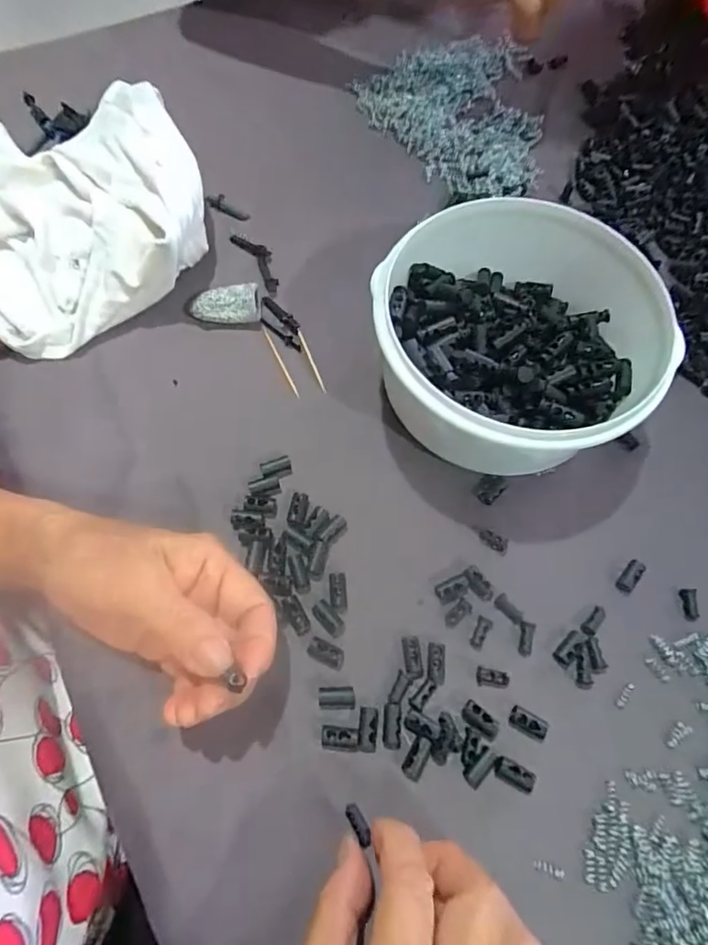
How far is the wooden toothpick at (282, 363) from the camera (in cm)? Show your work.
Edge pixels: (263, 327), (298, 397)
Physical span ≈ 5.2 cm
Apparent span = √((298 − 263)² + (397 − 327)²) = 78 px
Focal length ≈ 530 px
Distance from the camera = focal length × physical span / apparent span = 530 × 5.2 / 78 = 35.3 cm
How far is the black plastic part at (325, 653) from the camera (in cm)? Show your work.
Edge pixels: (308, 644), (343, 662)
Physical span ≈ 2.1 cm
Apparent span = √((343 − 308)² + (662 − 644)²) = 39 px
Distance from the camera = focal length × physical span / apparent span = 530 × 2.1 / 39 = 28.5 cm
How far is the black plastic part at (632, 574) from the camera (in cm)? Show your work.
Edge pixels: (640, 562), (620, 592)
Physical span ≈ 2.1 cm
Apparent span = √((640 − 620)² + (592 − 562)²) = 36 px
Distance from the camera = focal length × physical span / apparent span = 530 × 2.1 / 36 = 30.9 cm
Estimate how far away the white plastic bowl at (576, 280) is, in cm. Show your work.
Edge pixels: (375, 338), (684, 338)
Physical span ≈ 18.6 cm
Apparent span = 684 − 375 = 309 px
Distance from the camera = focal length × physical span / apparent span = 530 × 18.6 / 309 = 31.9 cm
